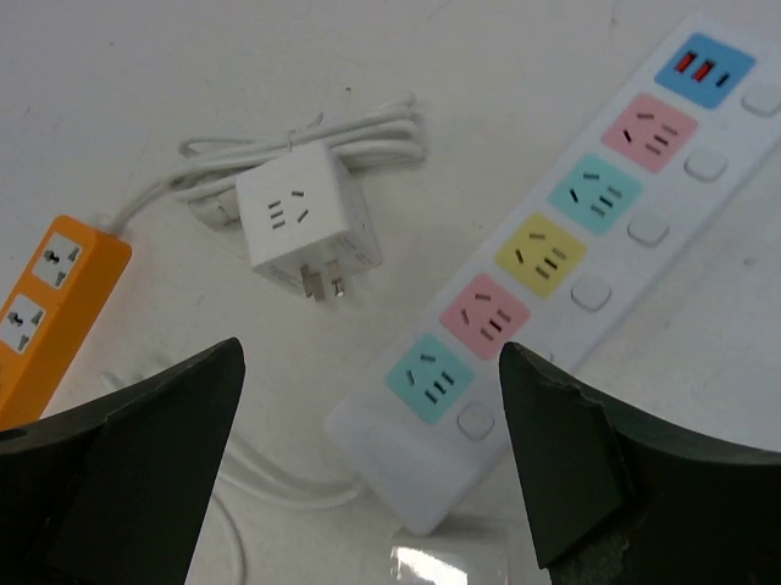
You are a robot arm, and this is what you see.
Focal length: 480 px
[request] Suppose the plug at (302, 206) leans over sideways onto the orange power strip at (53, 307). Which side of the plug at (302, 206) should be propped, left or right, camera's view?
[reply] Left.
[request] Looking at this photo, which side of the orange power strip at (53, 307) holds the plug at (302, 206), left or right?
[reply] Right.
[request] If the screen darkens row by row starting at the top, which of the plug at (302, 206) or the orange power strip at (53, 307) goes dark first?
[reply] The plug.
